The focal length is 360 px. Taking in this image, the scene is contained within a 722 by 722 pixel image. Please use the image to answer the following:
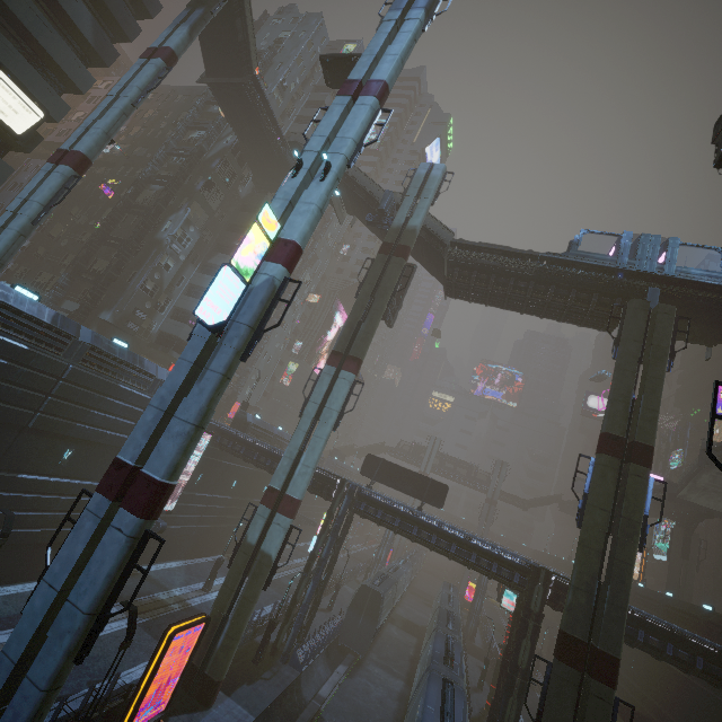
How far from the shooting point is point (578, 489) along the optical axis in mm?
59781

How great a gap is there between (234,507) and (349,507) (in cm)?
1629

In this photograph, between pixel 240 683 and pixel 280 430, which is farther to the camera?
pixel 280 430

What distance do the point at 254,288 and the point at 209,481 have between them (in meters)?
26.3

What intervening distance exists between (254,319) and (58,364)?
547 inches

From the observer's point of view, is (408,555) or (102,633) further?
(408,555)

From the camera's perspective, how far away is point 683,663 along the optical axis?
1959 centimetres

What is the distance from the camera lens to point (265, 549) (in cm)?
1948

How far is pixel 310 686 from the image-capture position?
24.0 meters

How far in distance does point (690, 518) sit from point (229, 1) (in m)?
63.5

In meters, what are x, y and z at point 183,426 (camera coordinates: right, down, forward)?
(-5.48, 2.03, 11.12)

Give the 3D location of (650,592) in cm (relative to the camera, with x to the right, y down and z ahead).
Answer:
(2851, 2284, 3556)

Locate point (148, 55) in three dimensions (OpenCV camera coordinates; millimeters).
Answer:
(-13079, -18769, 22203)

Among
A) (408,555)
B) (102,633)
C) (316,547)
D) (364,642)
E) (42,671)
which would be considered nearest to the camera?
(42,671)

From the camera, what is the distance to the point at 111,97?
838 inches

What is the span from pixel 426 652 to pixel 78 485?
26815 millimetres

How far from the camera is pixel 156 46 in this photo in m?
22.5

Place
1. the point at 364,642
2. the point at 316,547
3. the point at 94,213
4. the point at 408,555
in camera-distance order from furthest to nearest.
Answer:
the point at 408,555 → the point at 94,213 → the point at 364,642 → the point at 316,547

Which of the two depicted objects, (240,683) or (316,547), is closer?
(240,683)

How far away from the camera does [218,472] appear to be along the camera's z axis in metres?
33.7

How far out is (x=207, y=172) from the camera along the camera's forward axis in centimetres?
3675

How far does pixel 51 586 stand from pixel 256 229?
12.0 meters

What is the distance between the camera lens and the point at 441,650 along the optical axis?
27.0 m
